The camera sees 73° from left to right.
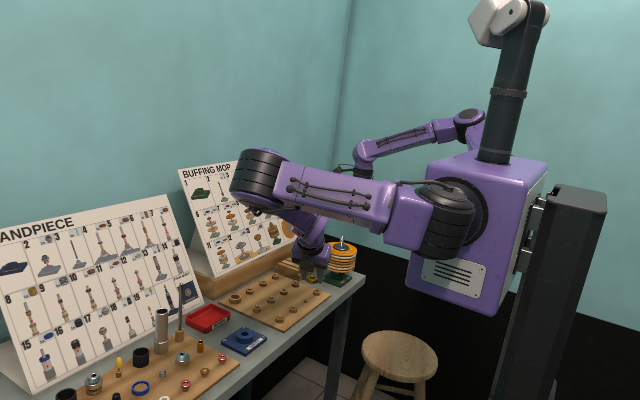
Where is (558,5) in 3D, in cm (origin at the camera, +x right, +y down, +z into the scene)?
(80.6, -65.7, 145.5)

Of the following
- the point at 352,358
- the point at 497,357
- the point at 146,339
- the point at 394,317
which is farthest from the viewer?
the point at 352,358

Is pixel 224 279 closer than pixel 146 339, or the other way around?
pixel 146 339

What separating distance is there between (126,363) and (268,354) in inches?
11.35

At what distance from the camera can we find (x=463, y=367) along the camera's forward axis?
1856 millimetres

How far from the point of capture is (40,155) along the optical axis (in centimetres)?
86.7

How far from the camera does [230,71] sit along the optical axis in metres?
1.28

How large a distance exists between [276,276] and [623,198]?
47.13 inches

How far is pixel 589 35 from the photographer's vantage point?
1428 millimetres

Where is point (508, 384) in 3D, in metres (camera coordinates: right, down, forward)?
(0.356, 0.348, 0.812)

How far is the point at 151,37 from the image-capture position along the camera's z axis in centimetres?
102.3

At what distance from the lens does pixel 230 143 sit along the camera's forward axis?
4.452ft

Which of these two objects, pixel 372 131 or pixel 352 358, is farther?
pixel 352 358

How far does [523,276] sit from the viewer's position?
0.81 m

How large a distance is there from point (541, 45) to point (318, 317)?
1.21 meters

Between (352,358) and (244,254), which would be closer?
(244,254)

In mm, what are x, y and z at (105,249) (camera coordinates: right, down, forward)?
(-468, 108, 939)

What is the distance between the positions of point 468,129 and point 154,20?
88.7 centimetres

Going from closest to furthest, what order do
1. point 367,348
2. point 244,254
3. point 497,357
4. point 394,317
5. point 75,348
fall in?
point 75,348
point 244,254
point 367,348
point 497,357
point 394,317

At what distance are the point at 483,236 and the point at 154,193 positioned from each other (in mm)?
830

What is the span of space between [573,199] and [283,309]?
28.20 inches

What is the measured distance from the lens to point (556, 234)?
0.72m

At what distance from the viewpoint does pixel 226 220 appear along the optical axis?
3.997 feet
